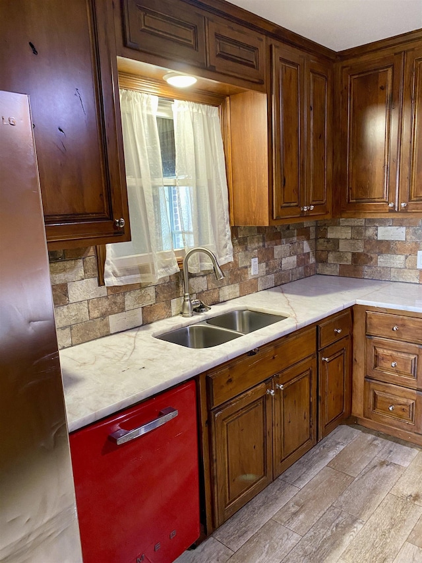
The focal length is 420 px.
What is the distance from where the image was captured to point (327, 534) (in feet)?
6.31

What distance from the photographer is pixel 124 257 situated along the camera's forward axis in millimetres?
2064

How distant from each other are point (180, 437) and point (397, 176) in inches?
84.0

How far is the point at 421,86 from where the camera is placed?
2.53 metres

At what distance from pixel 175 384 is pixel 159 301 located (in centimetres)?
76

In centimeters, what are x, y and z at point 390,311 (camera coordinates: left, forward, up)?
(-107, 249, -18)

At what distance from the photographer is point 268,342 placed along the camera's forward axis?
2.02 metres

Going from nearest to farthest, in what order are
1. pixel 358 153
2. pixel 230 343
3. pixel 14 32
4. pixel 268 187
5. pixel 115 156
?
1. pixel 14 32
2. pixel 115 156
3. pixel 230 343
4. pixel 268 187
5. pixel 358 153

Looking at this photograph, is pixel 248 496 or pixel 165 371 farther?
pixel 248 496

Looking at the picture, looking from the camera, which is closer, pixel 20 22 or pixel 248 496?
pixel 20 22

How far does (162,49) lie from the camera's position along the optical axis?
5.77ft

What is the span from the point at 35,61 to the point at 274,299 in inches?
71.9

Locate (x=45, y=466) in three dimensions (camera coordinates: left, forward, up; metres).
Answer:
(0.40, 1.01, -0.45)

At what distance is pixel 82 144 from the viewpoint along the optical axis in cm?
148

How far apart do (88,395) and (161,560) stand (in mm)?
742

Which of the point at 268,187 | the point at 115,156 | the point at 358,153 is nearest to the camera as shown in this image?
the point at 115,156

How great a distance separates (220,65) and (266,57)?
414 mm

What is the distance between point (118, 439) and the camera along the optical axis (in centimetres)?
135

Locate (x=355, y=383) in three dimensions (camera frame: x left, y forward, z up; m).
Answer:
(-0.94, 2.75, -0.67)

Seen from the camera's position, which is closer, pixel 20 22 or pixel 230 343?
pixel 20 22

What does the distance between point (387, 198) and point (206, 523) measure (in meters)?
2.20

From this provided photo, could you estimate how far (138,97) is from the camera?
2.02m

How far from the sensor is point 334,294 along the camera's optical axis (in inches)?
108
